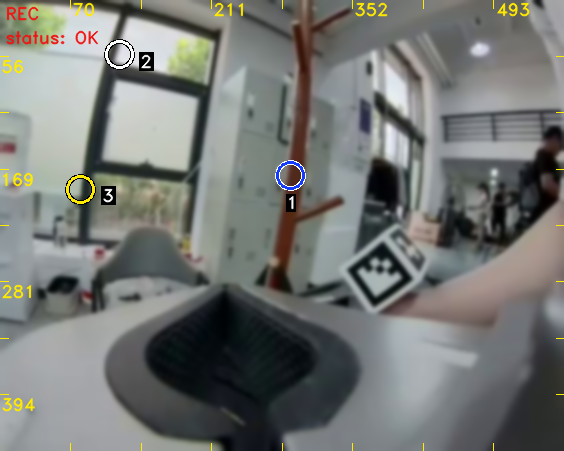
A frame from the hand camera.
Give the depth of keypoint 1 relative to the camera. about 0.379 m
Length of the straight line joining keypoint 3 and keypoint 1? about 1.811 m
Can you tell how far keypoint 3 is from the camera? about 1.174 m
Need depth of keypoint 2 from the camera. about 1.042 m
